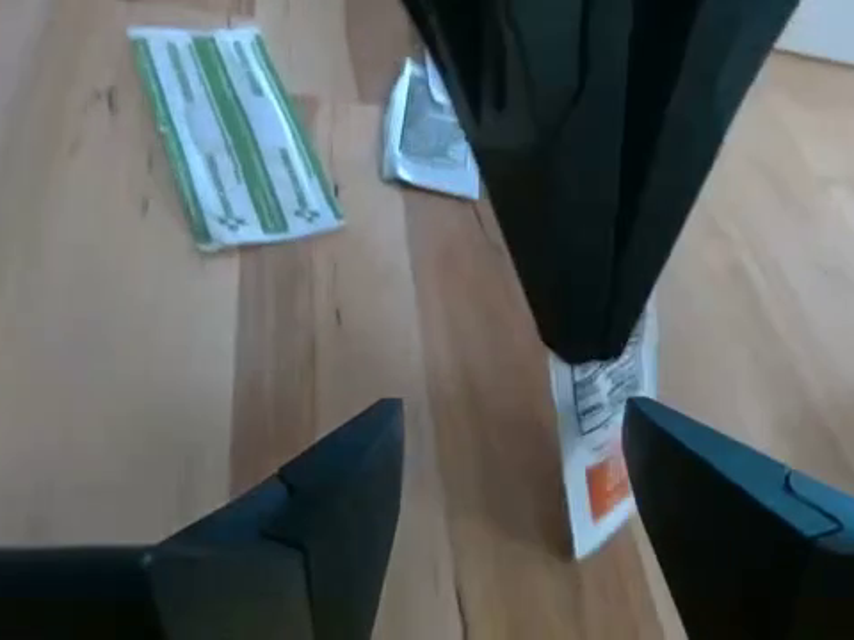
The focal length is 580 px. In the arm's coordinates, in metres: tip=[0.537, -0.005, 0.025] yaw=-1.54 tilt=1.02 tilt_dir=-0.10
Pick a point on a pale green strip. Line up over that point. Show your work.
Pale green strip: pixel (230, 132)
Where the gripper would land: (525, 416)
Gap right in the picture ≈ -0.078 m
Gap up in the picture ≈ 0.092 m
Picture right, in the arm's axes = (cos(yaw), sin(yaw)) = (cos(-1.54), sin(-1.54)) = (0.031, -1.000)
Picture up, in the arm's axes = (-sin(yaw), cos(yaw)) = (1.000, 0.031)
Move = gap right × picture right + gap up × picture up = -0.078 × (0.031, -1.000) + 0.092 × (1.000, 0.031) = (0.090, 0.081) m
Goal = tip + move = (0.537, -0.005) + (0.090, 0.081) = (0.627, 0.076) m
Length of the move = √(0.090² + 0.081²) = 0.121 m
Lined up before the move (within 0.02 m)? 0.121 ≥ 0.02, so no
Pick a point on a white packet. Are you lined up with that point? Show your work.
White packet: pixel (427, 132)
Where the gripper would land: (525, 416)
Gap right in the picture ≈ -0.021 m
Gap up in the picture ≈ 0.111 m
Picture right, in the arm's axes = (cos(yaw), sin(yaw)) = (cos(-1.54), sin(-1.54)) = (0.031, -1.000)
Picture up, in the arm's axes = (-sin(yaw), cos(yaw)) = (1.000, 0.031)
Move = gap right × picture right + gap up × picture up = -0.021 × (0.031, -1.000) + 0.111 × (1.000, 0.031) = (0.110, 0.024) m
Goal = tip + move = (0.537, -0.005) + (0.110, 0.024) = (0.647, 0.019) m
Length of the move = √(0.110² + 0.024²) = 0.113 m
Lined up (within 0.02 m)? 0.113 ≥ 0.02, so no
